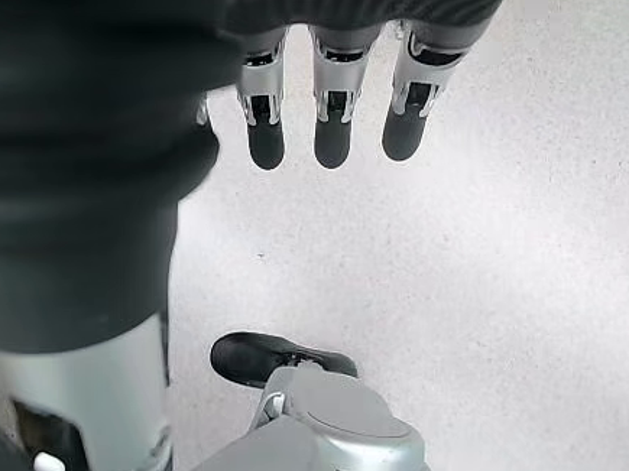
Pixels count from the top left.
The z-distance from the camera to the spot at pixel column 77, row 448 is 6.6cm.
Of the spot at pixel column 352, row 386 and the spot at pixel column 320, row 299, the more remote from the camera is the spot at pixel column 320, row 299.
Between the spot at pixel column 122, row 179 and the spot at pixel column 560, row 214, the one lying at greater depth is the spot at pixel column 560, row 214.
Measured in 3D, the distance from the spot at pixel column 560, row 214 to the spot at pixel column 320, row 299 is 30.2cm.
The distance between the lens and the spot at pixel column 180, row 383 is 57.1cm.
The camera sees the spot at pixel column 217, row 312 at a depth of 58.6cm.
